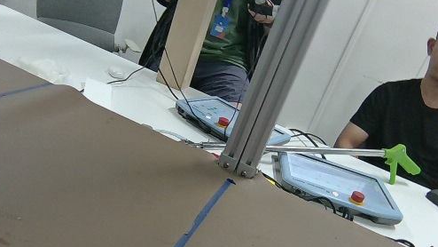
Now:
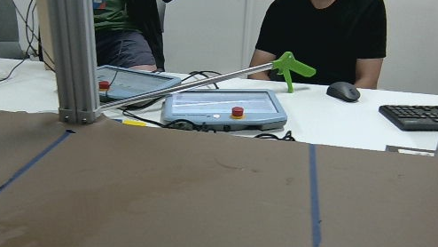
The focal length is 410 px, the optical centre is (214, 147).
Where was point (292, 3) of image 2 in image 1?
[403, 92]
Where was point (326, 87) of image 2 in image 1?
[426, 190]
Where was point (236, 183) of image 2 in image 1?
out of view
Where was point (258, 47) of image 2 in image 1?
[354, 121]
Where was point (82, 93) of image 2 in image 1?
[254, 148]
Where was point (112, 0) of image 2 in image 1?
[231, 33]
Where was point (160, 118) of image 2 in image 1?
[276, 176]
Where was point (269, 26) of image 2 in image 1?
[372, 106]
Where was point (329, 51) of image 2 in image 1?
[426, 151]
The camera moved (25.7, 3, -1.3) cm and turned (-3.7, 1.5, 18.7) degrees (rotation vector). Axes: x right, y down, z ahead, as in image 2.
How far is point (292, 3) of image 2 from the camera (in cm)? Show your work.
Match in image 1: (403, 92)
Lens distortion: small
Without the rotation = (403, 92) rotated by (3.7, -1.5, -18.7) degrees = (361, 9)
Shift in x = 361 - 292 = 69 px
Pixels from centre = 361 - 214 = 147 px
Depth = (focal length * move right - pixels from centre * move ahead) / shift = (410 * 25.7 - 147 * (-1.3)) / 69 = (10537 - (-191.1)) / 69 = 10728.1 / 69 = 155.5 cm
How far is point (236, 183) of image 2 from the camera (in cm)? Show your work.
Match in image 1: out of view, so can't triangulate
Depth: about 55.8 cm
